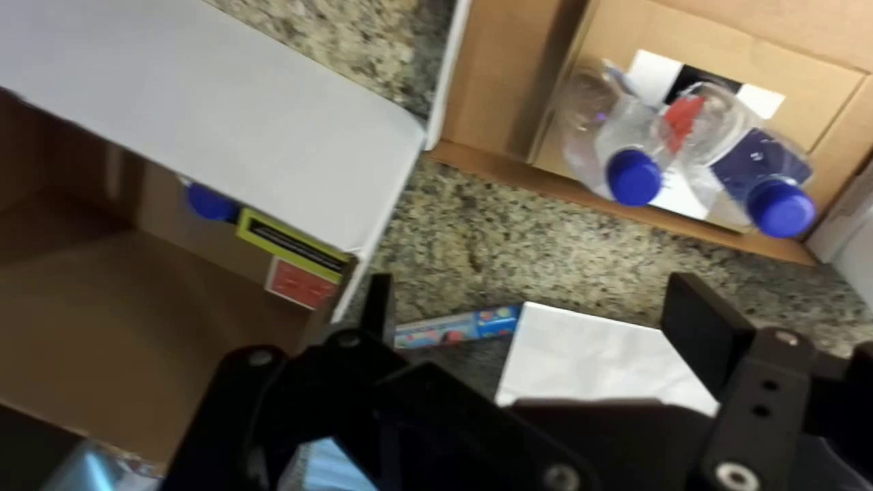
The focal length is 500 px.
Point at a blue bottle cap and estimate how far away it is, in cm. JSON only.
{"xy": [635, 178], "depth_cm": 29.0}
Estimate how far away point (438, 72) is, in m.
0.479
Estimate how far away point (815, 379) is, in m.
0.110
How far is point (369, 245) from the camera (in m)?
0.305
